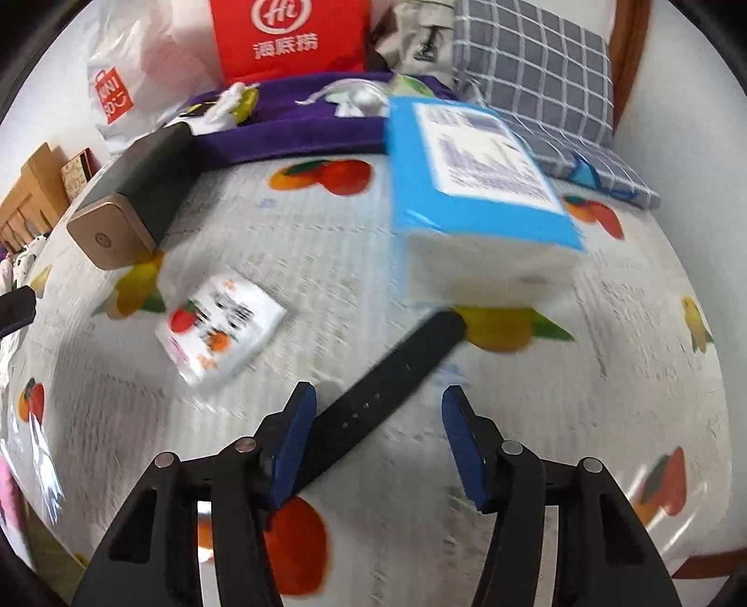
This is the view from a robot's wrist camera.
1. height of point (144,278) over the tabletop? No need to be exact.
0.00 m
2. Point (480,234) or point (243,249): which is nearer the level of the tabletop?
point (243,249)
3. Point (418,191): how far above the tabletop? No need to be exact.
0.06 m
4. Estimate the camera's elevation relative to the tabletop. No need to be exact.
0.13 m
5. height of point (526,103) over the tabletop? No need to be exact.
0.04 m
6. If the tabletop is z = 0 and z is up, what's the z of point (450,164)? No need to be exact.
0.06 m
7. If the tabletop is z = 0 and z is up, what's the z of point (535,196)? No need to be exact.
0.06 m
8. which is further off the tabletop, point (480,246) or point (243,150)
point (480,246)
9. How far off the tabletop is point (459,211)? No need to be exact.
0.06 m
